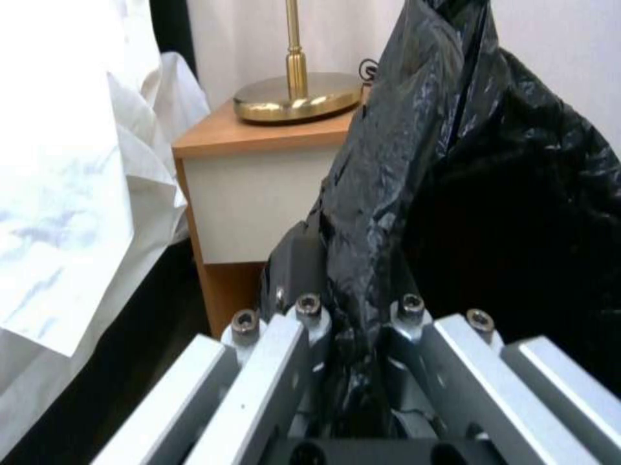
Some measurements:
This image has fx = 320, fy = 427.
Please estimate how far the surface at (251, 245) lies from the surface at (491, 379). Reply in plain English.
A string stretched from the surface at (251, 245) to the surface at (491, 379) would measure 46.9 cm.

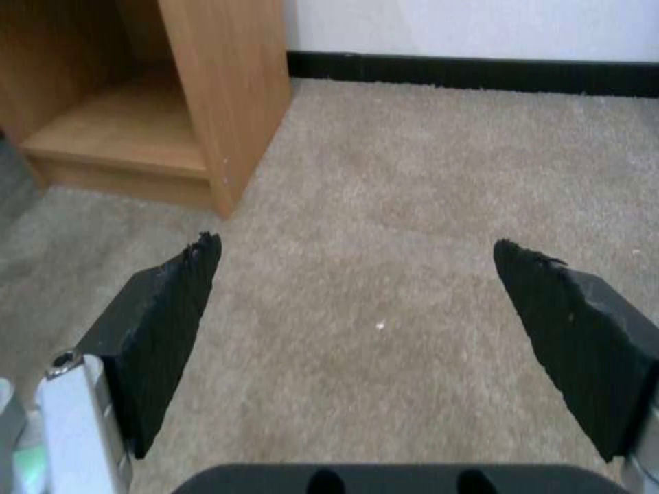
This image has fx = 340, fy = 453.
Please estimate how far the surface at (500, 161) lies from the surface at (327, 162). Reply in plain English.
A string stretched from the surface at (500, 161) to the surface at (327, 162) would measure 29.1 cm.

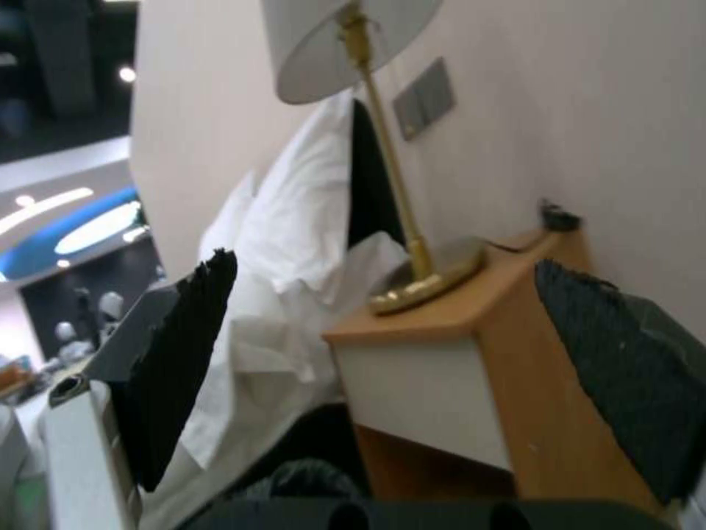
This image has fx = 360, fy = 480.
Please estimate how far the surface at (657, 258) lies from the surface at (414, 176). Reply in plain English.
A string stretched from the surface at (657, 258) to the surface at (414, 176) would measure 52.8 cm.

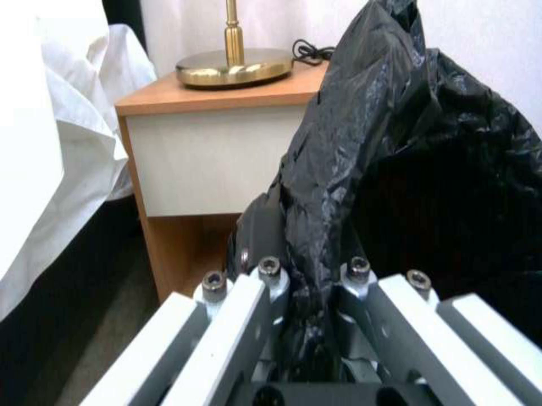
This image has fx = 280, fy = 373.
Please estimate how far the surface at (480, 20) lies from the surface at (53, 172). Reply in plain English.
A string stretched from the surface at (480, 20) to the surface at (53, 172) would measure 94.9 cm.

